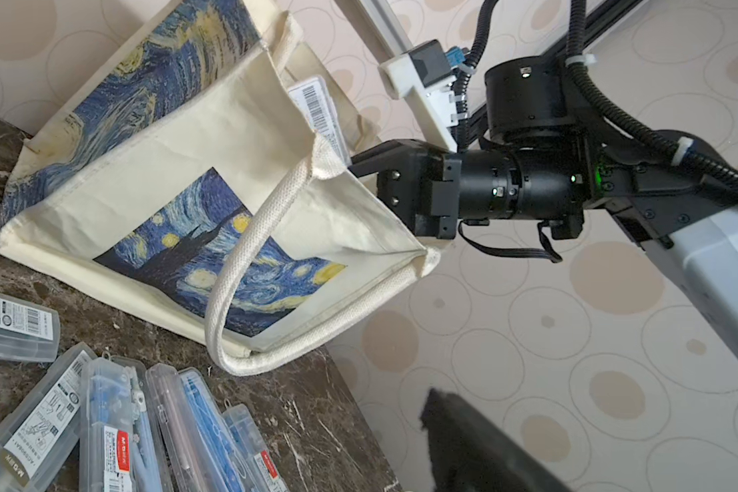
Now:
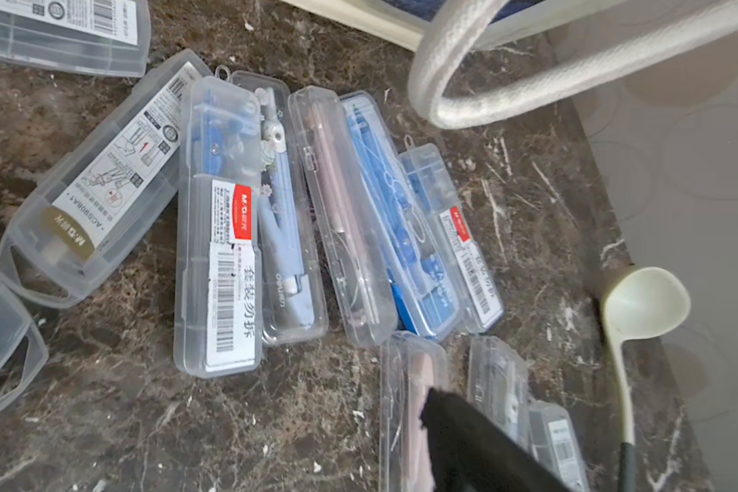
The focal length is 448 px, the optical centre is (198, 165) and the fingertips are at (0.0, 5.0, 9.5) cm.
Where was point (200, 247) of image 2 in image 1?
[97, 475]
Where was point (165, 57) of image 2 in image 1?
[65, 348]
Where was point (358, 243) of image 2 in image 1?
[200, 479]
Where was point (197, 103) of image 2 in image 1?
[92, 375]
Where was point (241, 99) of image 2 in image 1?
[118, 372]
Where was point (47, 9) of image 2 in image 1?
[1, 320]
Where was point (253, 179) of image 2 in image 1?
[128, 428]
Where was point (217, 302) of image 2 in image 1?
out of view
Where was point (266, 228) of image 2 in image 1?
[137, 467]
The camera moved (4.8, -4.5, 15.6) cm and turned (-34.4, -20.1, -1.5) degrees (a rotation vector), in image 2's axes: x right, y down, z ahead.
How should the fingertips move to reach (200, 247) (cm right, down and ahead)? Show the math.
Same point in image 1: (97, 475)
Lens distortion: small, but non-square pixels can throw off triangulation
Estimated depth ≈ 19.4 cm
Right of the camera ≈ 0.1 cm
Down from the camera ≈ 3.3 cm
From the fingertips = (right, down, depth) - fingertips = (0.1, 3.3, 19.4) - (0.0, 5.0, 9.5) = (0.1, -1.7, 9.9) cm
Is that point where the fingertips would close? no
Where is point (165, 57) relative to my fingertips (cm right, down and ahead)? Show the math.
Same point in image 1: (65, 348)
Lens distortion: small
Corrected for the turn = (65, 348) rotated by (34.4, 20.1, 1.5) degrees = (232, 63)
Shift in x = 232 - 165 = 67 px
Pixels from centre = 232 - 198 = 34 px
Depth = (focal length × move right - pixels from centre × move ahead) / shift = (448 × 4.8 - 34 × 15.6) / 67 = (2150.4 - 530.4) / 67 = 1620 / 67 = 24.2 cm
Right of the camera ≈ -1.8 cm
Down from the camera ≈ -5.4 cm
From the fingertips = (right, down, depth) - fingertips = (-1.8, -5.4, 24.2) - (0.0, 5.0, 9.5) = (-1.8, -10.4, 14.7) cm
Is that point where the fingertips would close? no
